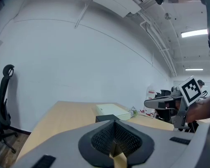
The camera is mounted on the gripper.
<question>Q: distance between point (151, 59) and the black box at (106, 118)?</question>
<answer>It's about 2.586 m.</answer>
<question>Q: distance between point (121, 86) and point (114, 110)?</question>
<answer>It's about 0.845 m.</answer>
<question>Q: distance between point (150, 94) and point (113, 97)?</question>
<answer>It's about 1.294 m.</answer>
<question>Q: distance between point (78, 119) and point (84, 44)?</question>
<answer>It's about 1.124 m.</answer>
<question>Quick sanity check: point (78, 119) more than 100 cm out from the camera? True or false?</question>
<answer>false</answer>
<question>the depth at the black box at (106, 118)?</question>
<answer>Somewhere near 0.332 m.</answer>
